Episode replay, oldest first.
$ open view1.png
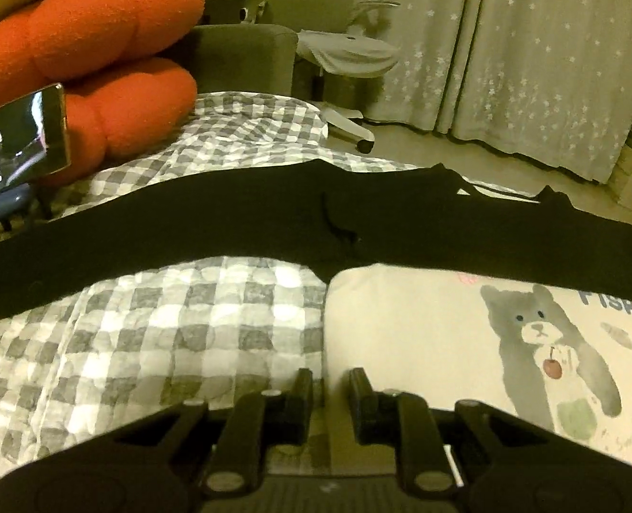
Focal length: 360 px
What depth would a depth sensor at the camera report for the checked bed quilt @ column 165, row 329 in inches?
6.8
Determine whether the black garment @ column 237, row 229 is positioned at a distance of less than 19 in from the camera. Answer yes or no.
yes
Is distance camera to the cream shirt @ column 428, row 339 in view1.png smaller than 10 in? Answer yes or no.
yes
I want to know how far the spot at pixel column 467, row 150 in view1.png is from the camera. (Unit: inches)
63.9
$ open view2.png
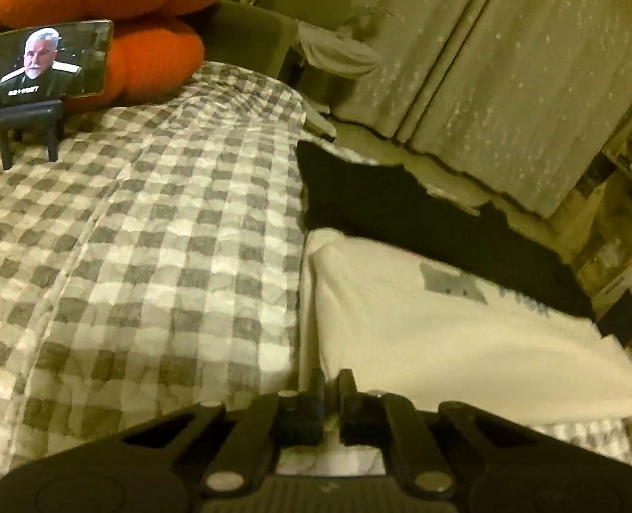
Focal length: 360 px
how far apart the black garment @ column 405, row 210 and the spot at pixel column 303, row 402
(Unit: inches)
10.8
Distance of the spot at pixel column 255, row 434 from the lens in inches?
3.0
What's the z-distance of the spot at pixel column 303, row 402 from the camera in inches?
4.0
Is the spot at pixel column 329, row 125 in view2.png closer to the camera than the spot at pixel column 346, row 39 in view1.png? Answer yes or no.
no
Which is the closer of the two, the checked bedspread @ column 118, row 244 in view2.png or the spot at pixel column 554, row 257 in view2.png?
checked bedspread @ column 118, row 244 in view2.png
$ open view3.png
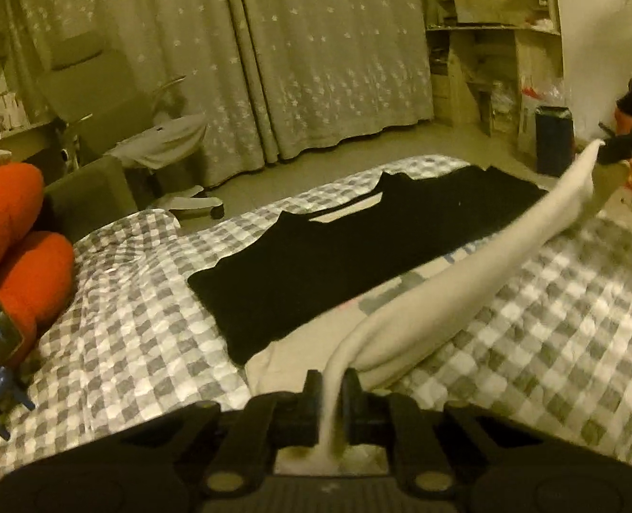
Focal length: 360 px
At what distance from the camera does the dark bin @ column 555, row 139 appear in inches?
48.5
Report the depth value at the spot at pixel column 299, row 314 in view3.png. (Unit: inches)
11.1
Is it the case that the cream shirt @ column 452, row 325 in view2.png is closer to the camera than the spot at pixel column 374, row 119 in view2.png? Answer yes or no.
yes
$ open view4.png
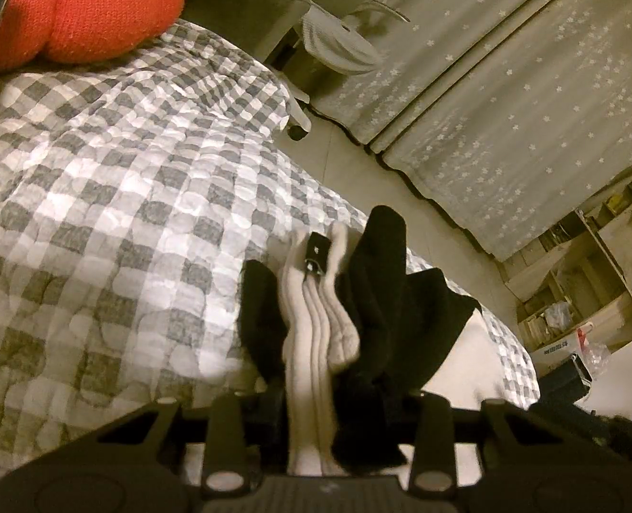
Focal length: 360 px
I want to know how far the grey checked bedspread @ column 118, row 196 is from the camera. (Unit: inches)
6.5
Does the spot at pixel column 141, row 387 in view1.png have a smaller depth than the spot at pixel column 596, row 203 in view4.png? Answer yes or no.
yes
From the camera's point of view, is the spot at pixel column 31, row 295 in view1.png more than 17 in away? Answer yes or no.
no
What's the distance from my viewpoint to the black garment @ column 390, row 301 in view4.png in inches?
6.1
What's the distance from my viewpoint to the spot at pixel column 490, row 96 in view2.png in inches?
62.9
